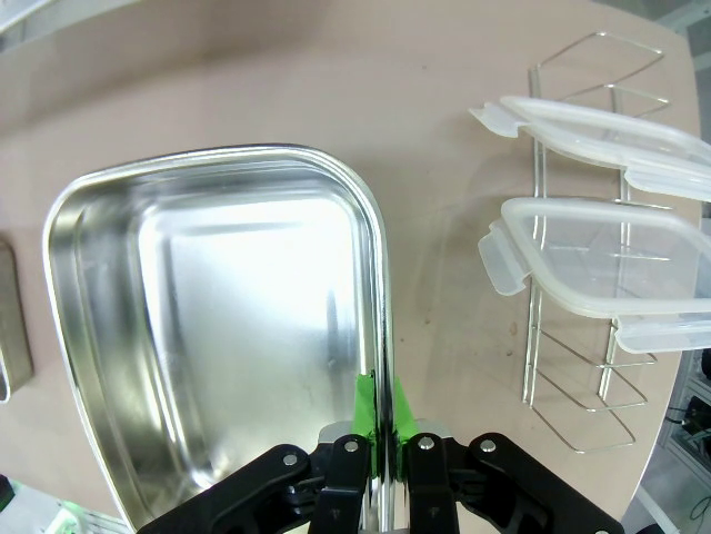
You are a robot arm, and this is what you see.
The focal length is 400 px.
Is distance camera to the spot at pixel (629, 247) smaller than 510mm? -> Yep.
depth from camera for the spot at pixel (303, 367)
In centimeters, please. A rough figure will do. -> Roughly 31cm.
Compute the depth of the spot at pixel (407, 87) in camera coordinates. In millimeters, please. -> Depth: 296mm.
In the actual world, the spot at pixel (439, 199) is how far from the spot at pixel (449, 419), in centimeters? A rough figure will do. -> Estimated: 20cm.
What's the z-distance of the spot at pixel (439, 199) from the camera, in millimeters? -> The spot at pixel (439, 199) sits about 312mm away.
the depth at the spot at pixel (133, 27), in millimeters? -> It's 287mm away.
